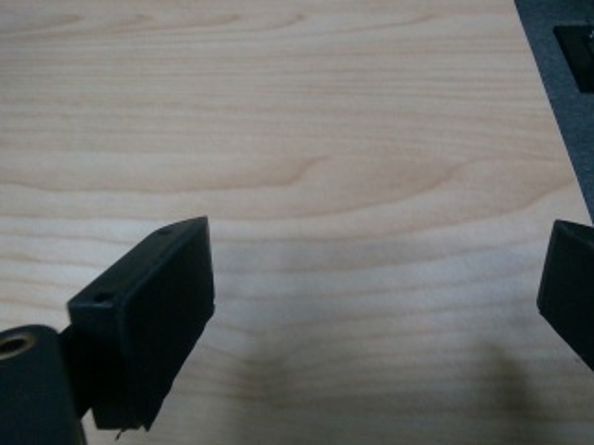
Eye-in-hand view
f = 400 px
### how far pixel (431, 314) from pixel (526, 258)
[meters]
They're about 0.036 meters apart.

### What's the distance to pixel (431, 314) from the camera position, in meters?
The camera is 0.112 meters from pixel (431, 314).

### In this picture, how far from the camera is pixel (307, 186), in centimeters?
14.3 centimeters or so.

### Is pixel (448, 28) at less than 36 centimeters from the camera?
Yes

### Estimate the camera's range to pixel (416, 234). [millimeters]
It's roughly 127 millimeters from the lens.

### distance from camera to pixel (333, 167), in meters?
Looks like 0.146 meters.

